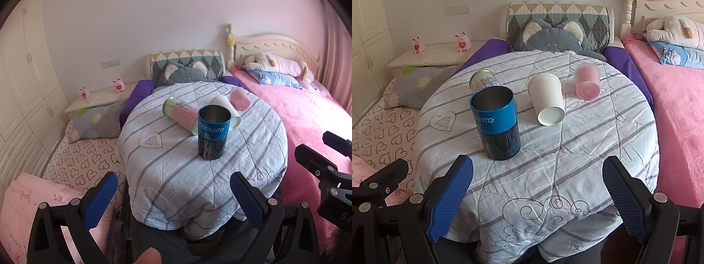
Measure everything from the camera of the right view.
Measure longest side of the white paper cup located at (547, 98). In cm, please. 11.0 centimeters
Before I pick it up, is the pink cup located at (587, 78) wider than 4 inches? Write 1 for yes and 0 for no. 0
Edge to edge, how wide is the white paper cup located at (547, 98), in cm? 6.2 centimeters
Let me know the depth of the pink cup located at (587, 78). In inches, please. 16.8 inches
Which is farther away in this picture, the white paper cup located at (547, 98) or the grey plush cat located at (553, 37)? the grey plush cat
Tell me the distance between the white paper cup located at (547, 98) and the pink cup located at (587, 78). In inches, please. 4.6 inches
